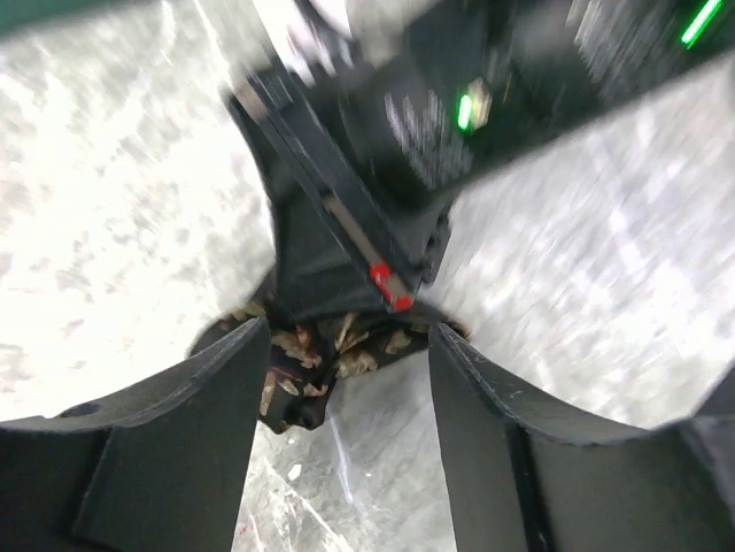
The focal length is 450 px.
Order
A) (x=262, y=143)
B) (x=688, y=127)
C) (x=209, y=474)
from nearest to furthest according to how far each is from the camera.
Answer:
(x=209, y=474) → (x=262, y=143) → (x=688, y=127)

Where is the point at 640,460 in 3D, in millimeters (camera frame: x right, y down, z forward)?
(26, 17, 42)

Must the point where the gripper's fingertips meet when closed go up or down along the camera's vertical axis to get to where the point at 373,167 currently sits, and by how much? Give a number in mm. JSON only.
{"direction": "up", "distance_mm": 55}

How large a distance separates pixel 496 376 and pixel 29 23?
336mm

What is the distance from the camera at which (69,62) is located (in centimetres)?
27.2

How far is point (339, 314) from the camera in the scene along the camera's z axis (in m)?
0.22

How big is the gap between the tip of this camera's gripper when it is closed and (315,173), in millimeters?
57

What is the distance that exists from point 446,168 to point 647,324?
21.5 centimetres

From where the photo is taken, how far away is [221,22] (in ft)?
0.97

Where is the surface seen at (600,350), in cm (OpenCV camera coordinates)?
(14.3, 4.3, 27.3)

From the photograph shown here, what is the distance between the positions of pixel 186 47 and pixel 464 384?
0.29 m

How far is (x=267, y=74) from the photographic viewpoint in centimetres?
13.5

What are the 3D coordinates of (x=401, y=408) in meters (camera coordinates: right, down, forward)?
(0.020, 0.071, 0.247)

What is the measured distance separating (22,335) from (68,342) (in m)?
0.02

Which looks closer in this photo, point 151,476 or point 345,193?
point 151,476

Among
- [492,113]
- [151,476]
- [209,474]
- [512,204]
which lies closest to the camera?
[151,476]

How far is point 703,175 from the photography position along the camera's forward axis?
0.32 m

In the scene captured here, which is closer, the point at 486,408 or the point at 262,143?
the point at 486,408

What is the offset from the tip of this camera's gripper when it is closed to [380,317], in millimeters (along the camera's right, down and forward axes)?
(13, 2, 74)

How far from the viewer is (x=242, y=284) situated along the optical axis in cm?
25.2

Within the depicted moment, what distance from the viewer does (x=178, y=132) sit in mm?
270

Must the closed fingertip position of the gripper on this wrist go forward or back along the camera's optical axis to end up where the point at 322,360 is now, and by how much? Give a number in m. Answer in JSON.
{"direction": "forward", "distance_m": 0.072}

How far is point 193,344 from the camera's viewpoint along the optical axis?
0.780 ft

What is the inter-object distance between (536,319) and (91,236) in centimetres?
26.2

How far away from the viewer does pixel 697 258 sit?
0.986 feet

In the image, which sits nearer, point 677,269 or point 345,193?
point 345,193
